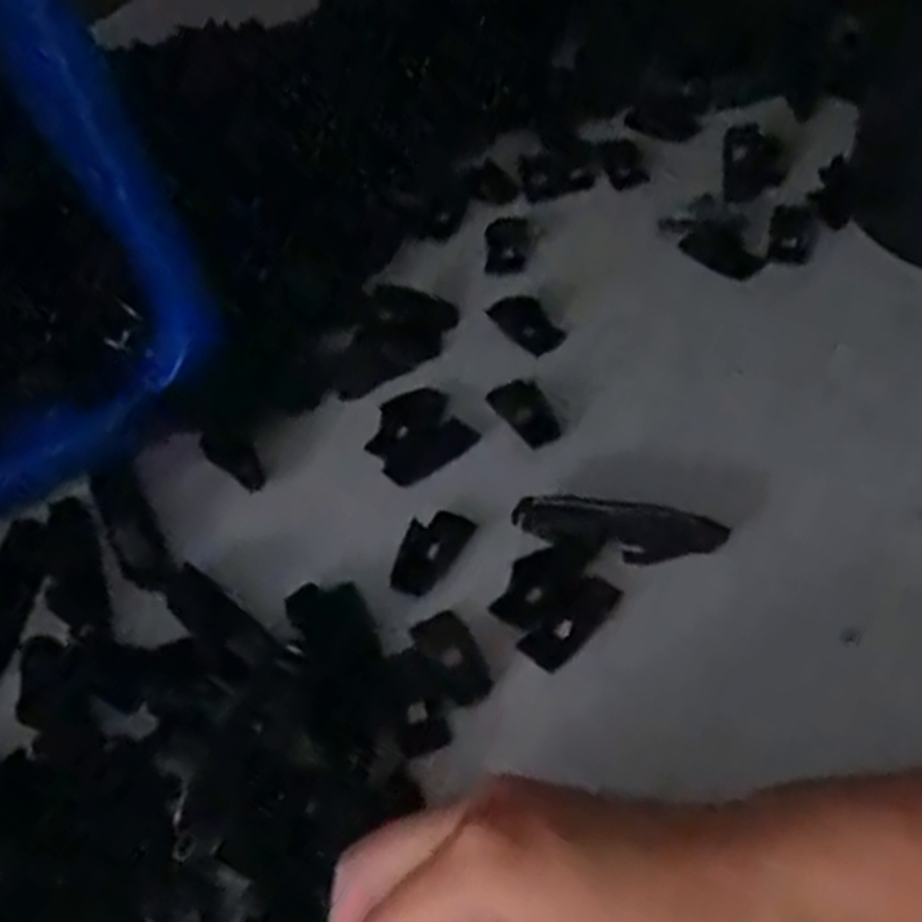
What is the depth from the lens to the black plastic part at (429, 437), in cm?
50.9
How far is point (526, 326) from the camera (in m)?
0.547
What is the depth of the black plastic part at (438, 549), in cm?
46.4
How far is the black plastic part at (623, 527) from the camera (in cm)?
45.5
